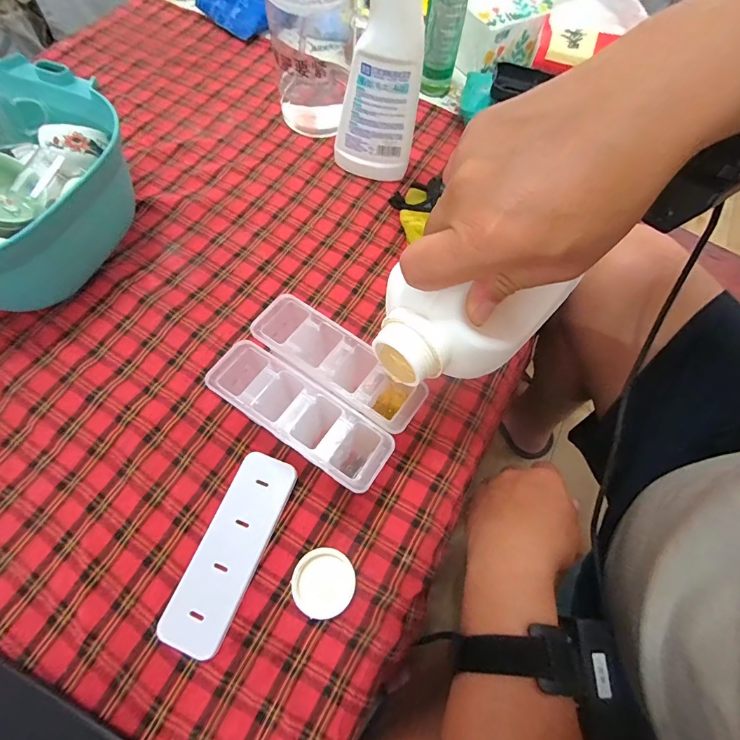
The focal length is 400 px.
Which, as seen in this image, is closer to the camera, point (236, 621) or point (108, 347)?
point (236, 621)

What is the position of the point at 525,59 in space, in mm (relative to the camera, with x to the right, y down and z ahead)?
(231, -460, 587)

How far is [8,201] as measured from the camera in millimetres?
367

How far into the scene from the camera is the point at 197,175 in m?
0.487

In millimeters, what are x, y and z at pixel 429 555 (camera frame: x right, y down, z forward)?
(49, 154, 330)

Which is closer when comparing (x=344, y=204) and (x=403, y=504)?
(x=403, y=504)

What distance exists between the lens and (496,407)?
15.26 inches

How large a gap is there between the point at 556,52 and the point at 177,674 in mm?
774

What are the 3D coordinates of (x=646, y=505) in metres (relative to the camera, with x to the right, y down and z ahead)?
(0.251, 0.123, 0.359)

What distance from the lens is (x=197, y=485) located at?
33.8 cm

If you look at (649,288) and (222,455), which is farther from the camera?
(649,288)

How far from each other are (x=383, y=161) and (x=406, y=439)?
332mm

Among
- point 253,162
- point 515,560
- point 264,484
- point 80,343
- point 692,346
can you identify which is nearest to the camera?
point 515,560

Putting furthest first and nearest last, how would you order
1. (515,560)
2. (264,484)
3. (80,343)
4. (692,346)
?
1. (692,346)
2. (80,343)
3. (264,484)
4. (515,560)

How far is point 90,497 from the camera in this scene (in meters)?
0.330

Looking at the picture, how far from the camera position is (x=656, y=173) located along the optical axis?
16.9 centimetres

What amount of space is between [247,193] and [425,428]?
35.2 cm

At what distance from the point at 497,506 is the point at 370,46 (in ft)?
1.424

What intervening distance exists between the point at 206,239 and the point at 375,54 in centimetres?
25.3

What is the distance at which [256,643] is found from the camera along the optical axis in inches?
11.53

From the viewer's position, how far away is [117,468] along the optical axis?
340mm

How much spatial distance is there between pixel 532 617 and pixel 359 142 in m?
0.485

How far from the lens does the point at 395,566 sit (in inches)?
12.54
